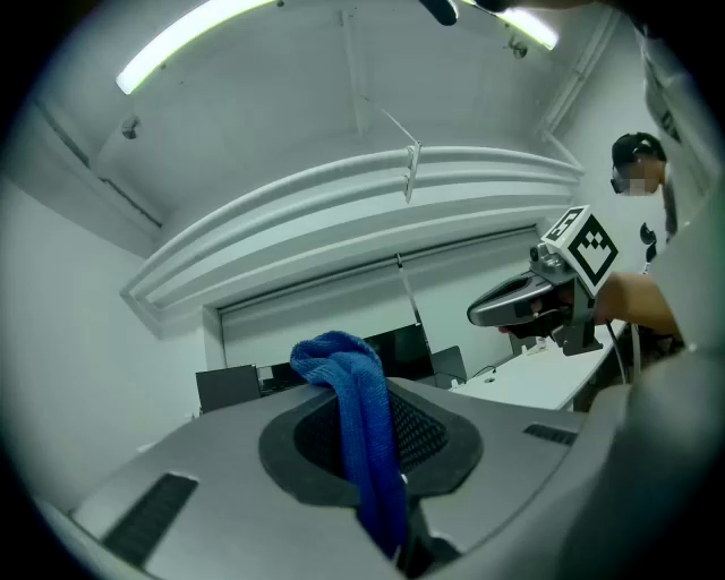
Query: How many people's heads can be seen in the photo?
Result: Just one
Query: Is the spot at x=293, y=148 or is the cloth at x=347, y=380 the farther one from the camera?
Result: spot at x=293, y=148
Query: From the camera, how far is the spot at x=441, y=300 (meters)?
Result: 1.31
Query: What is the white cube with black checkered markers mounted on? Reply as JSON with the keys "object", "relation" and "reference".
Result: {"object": "white cube with black checkered markers", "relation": "on", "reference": "grey hand-held device"}
Query: So how far is the cloth at x=347, y=380 from the spot at x=293, y=148 (meters)?
Result: 2.18
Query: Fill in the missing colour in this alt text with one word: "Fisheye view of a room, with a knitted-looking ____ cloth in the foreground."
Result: Blue
